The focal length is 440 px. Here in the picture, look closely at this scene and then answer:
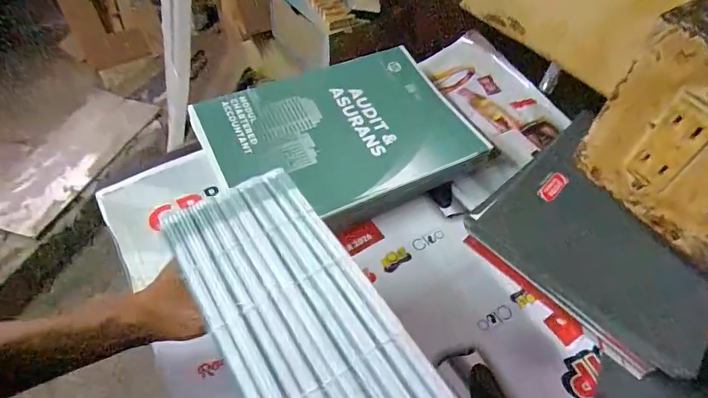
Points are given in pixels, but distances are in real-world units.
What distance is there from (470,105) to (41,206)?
4.120 ft

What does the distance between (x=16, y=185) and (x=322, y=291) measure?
4.757 ft

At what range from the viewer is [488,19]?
0.49m

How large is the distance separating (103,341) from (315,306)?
0.19 metres

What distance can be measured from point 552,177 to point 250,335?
40.0cm

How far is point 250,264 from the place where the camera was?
9.78 inches

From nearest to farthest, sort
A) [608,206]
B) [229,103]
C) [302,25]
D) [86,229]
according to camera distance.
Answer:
[608,206]
[229,103]
[302,25]
[86,229]

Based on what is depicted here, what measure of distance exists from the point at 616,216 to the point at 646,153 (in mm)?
204

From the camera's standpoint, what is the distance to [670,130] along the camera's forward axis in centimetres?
27.9

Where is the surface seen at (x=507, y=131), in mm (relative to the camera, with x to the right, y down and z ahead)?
(222, -99, 635)

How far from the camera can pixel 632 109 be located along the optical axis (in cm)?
29.4

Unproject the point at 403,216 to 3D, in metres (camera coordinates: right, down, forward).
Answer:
(0.060, 0.021, 0.539)

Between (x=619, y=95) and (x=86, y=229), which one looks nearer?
(x=619, y=95)

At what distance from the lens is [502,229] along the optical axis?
497 mm

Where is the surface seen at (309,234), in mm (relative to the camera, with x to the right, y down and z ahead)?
(-26, 21, 262)

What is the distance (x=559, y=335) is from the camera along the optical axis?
458 mm

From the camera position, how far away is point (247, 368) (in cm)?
21.7

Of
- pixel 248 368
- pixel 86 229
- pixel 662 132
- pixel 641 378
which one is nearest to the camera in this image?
pixel 248 368

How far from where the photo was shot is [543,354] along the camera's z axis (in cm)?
44.6

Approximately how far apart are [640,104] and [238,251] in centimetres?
27.2

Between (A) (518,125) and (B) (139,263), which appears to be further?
(A) (518,125)

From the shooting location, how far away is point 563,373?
0.43 meters
